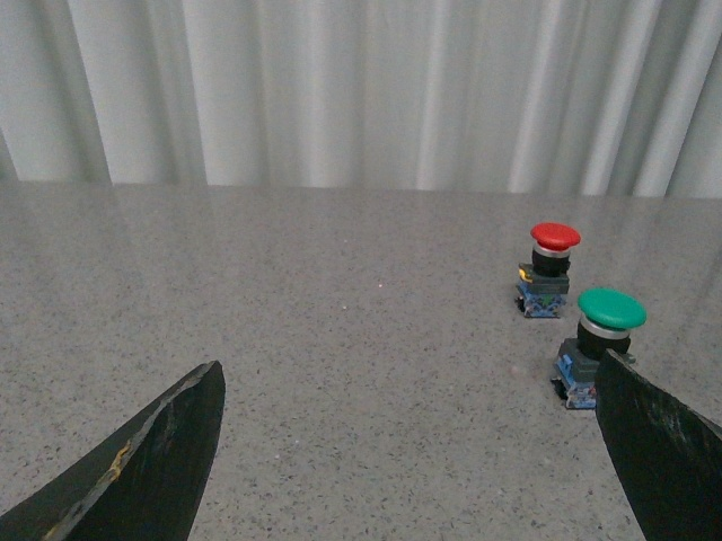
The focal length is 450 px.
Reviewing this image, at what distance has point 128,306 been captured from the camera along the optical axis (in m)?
0.392

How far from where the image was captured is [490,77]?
61.5 centimetres

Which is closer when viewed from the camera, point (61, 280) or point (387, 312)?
point (387, 312)

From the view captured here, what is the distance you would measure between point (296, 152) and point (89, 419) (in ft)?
1.575

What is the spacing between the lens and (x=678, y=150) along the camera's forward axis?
0.641m

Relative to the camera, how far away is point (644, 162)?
66.3 cm

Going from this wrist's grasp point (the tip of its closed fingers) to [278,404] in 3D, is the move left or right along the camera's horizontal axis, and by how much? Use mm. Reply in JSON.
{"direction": "left", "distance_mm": 63}

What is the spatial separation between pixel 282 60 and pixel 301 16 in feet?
0.202

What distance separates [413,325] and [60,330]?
0.938 feet

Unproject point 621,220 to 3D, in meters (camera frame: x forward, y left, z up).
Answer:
(0.592, -0.345, 0.075)

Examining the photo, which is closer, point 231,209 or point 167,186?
point 231,209

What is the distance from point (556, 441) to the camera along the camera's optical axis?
270 mm

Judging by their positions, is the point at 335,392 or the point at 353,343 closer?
the point at 335,392

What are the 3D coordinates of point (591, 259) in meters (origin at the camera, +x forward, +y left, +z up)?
(0.484, -0.250, 0.019)

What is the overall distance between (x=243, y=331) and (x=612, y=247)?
1.379 feet

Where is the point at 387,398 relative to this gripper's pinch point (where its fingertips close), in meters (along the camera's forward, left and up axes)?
(0.197, -0.009, -0.059)

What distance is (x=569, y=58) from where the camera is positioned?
599mm

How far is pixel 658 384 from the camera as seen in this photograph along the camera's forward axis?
31.4 cm

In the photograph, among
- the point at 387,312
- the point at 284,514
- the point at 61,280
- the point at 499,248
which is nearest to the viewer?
the point at 284,514

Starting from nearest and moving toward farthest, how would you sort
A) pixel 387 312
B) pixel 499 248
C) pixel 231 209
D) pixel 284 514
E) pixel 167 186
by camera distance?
pixel 284 514 < pixel 387 312 < pixel 499 248 < pixel 231 209 < pixel 167 186

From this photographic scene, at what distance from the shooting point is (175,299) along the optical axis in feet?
1.325

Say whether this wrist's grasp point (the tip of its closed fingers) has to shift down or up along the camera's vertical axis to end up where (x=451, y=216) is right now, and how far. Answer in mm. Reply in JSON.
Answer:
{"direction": "up", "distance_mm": 100}

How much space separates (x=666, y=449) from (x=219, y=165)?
66.9 centimetres

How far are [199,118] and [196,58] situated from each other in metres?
0.078

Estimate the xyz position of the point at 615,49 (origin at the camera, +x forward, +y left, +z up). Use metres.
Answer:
(0.592, -0.338, 0.303)

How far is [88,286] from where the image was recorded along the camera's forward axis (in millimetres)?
420

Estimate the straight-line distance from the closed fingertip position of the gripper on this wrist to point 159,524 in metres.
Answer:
0.054
